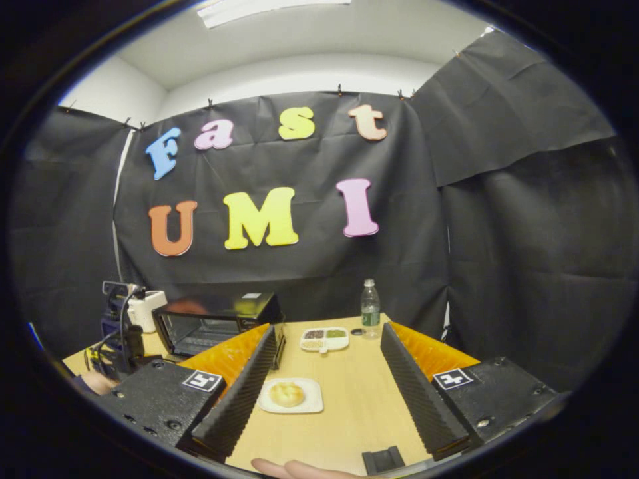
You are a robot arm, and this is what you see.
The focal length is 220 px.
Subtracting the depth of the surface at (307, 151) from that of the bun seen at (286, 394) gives -0.70 m.
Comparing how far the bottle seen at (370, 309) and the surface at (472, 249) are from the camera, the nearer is the bottle seen at (370, 309).
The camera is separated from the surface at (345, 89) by 1.06 m.
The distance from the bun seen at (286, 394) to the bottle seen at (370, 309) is 0.38 m.
